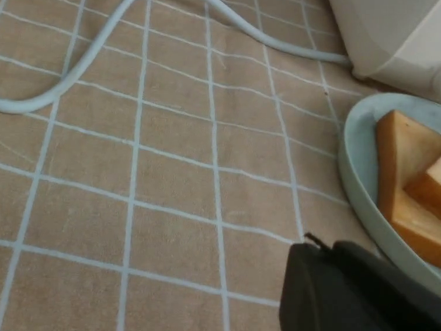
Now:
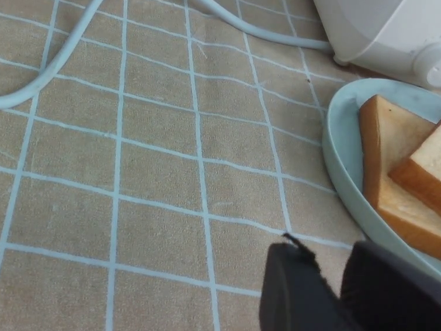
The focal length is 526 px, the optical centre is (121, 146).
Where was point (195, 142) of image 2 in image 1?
[211, 151]
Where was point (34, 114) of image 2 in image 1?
[54, 119]
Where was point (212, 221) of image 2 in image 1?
[225, 229]
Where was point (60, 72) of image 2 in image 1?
[81, 78]
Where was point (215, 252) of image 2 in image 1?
[227, 262]
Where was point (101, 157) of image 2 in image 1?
[118, 163]
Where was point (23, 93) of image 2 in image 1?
[44, 98]
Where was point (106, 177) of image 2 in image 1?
[121, 183]
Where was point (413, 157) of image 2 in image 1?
[429, 171]
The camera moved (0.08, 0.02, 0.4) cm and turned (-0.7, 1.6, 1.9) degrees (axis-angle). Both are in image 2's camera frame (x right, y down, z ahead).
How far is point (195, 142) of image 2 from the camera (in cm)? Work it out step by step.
Same point in image 1: (211, 151)
Lens distortion: small
Without the rotation = (211, 151) rotated by (0.7, -1.6, -1.9) degrees = (196, 142)
Parallax in x = 196 − 195 = 1 px, too small to triangulate
Depth ≈ 30.7 cm
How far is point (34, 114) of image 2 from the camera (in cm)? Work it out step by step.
Same point in image 1: (54, 119)
Lens distortion: small
Without the rotation = (54, 119) rotated by (0.7, -1.6, -1.9) degrees = (38, 115)
Parallax in x = 38 − 34 = 4 px, too small to triangulate
Depth ≈ 27.3 cm
